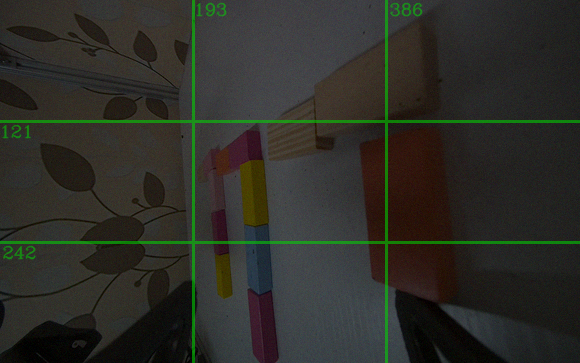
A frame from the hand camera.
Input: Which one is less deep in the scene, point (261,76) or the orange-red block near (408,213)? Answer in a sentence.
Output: Checking point (261,76) against the orange-red block near (408,213), the one with less depth is the orange-red block near (408,213).
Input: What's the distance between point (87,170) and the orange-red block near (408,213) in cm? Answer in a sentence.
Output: In the real scene, point (87,170) and the orange-red block near (408,213) are separated by 84.1 cm, point to point.
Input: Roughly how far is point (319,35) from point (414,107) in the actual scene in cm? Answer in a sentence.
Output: The vector from point (319,35) to point (414,107) has a length of 9.2 cm.
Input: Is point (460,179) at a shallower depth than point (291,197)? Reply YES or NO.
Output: YES
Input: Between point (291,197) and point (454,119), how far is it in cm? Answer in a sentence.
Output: Measured in 3D, the distance from point (454,119) to point (291,197) is 11.6 cm.
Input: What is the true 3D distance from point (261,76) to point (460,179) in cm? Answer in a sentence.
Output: The actual distance between point (261,76) and point (460,179) is close to 18.4 cm.
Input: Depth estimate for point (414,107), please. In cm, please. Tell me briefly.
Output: Point (414,107) appears at a camera distance of 7.9 cm.
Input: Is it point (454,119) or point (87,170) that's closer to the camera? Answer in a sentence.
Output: From the camera's viewpoint, the closer of point (454,119) and point (87,170) is point (454,119).
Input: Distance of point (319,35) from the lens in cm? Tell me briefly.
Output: The camera sees point (319,35) at a depth of 13.8 cm.
